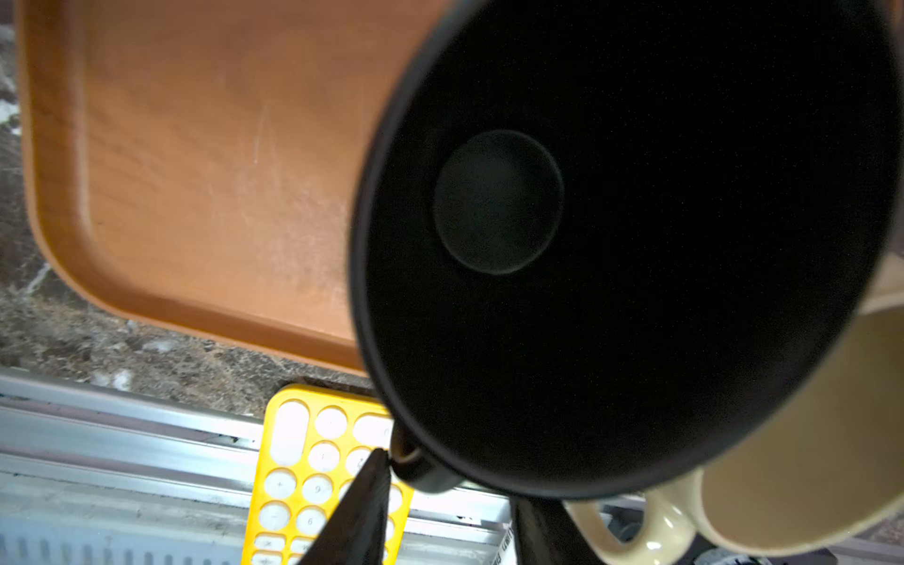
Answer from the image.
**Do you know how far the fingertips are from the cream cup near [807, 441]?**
5.2 in.

